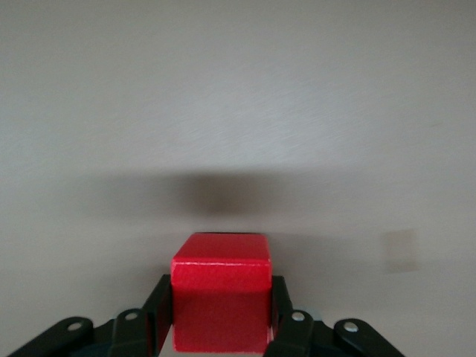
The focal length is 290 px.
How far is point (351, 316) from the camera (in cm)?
19.1
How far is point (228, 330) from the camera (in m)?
0.145
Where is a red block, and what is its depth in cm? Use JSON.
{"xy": [220, 271], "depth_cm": 14.1}
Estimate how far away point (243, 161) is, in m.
0.182
